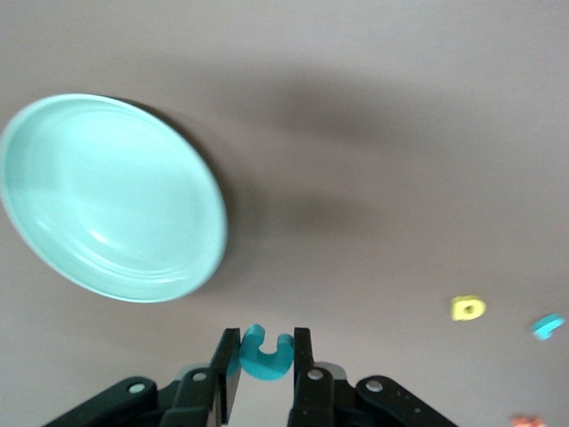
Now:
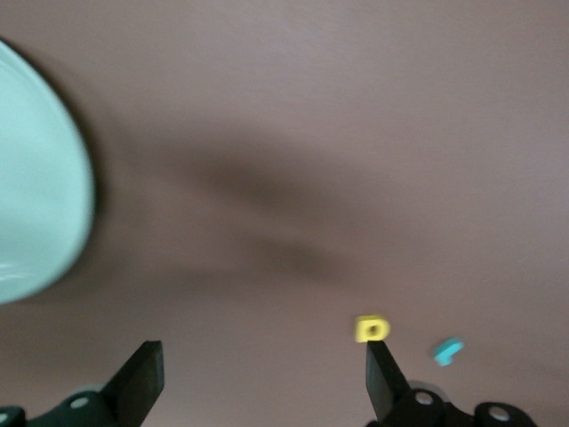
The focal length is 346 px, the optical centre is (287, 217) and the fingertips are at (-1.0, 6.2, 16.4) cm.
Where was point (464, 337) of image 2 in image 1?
[563, 313]
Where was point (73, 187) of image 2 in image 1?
[209, 204]
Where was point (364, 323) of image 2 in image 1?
[460, 304]
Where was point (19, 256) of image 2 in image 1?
[178, 263]
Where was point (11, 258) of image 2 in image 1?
[172, 265]
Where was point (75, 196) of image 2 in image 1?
[212, 211]
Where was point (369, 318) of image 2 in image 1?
[464, 299]
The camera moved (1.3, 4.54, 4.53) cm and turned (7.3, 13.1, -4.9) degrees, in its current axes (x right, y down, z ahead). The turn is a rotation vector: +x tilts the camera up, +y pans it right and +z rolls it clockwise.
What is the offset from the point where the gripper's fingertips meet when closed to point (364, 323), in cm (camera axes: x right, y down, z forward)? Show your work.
Same point in image 1: (460, 304)
Lens distortion: small
With the camera's turn undone = (460, 304) rotated by (-7.3, -13.1, 4.9) degrees = (366, 354)
Disparity in y = 354 − 323 = 31 px
Pixels from centre = 354 − 217 = 137 px
Depth = (focal length × move down − pixels from centre × move ahead) / disparity = (346 × 4.54 − 137 × 4.53) / 31 = (1570.84 − 620.61) / 31 = 950.23 / 31 = 30.7 cm
Right of the camera = (x − centre x) × depth / focal length = (364 − 287) × 30.7 / 346 = 6.8 cm
Down from the camera = (y − centre y) × depth / focal length = (323 − 217) × 30.7 / 346 = 9.4 cm
Offset = (right, down, depth) − fingertips = (6.8, 9.4, 30.7) − (-1.0, 6.2, 16.4) = (7.8, 3.2, 14.3) cm
If I closed now, would that point be between the fingertips? no
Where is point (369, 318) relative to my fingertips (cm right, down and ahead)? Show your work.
Same point in image 1: (464, 299)
Lens distortion: small
With the camera's turn undone = (464, 299) rotated by (-7.3, -13.1, 4.9) degrees = (369, 350)
Disparity in y = 350 − 318 = 32 px
Pixels from centre = 350 − 217 = 133 px
Depth = (focal length × move down − pixels from centre × move ahead) / disparity = (346 × 4.54 − 133 × 4.53) / 32 = (1570.84 − 602.49) / 32 = 968.35 / 32 = 30.3 cm
Right of the camera = (x − centre x) × depth / focal length = (369 − 287) × 30.3 / 346 = 7.2 cm
Down from the camera = (y − centre y) × depth / focal length = (318 − 217) × 30.3 / 346 = 8.8 cm
Offset = (right, down, depth) − fingertips = (7.2, 8.8, 30.3) − (-1.0, 6.2, 16.4) = (8.2, 2.6, 13.9) cm
If I closed now, would that point be between the fingertips? no
